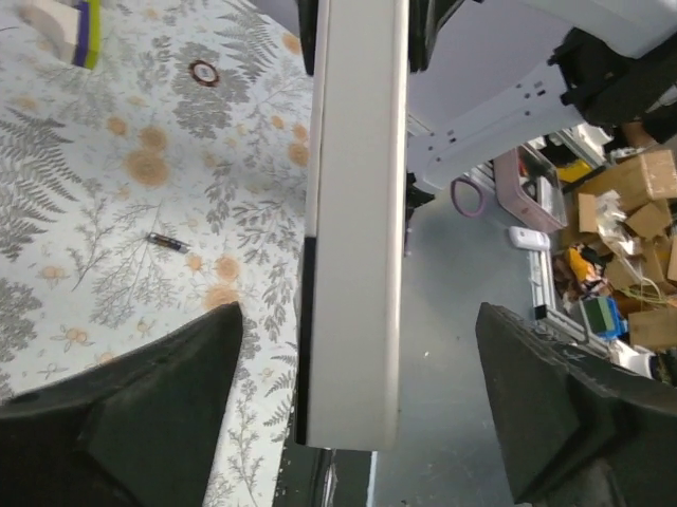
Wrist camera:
Query: Pixel x=475, y=444: how much farther than pixel x=357, y=235? (in cm) A rough figure will do. Leave out the unit.
Result: 55
Query: Depth to pixel x=25, y=154, please. (in cm) A rough figure will do. Leave out the unit.
Result: 45
Query: Need depth of pixel x=456, y=222 from the camera. (in cm) A rough figure will do. Leave out the unit.
Result: 85
Query: Camera-to-pixel x=211, y=22 range? (in cm) A rough figure will do. Leave out the unit.
Result: 66
Query: Where along the depth axis is pixel x=145, y=242, counting from the camera? (in cm) A rough figure will do. Leave out the unit.
Result: 49
Query: how far away is pixel x=339, y=354 from the camera in this shot
(in cm) A rough figure will do. Leave out the unit.
Result: 11
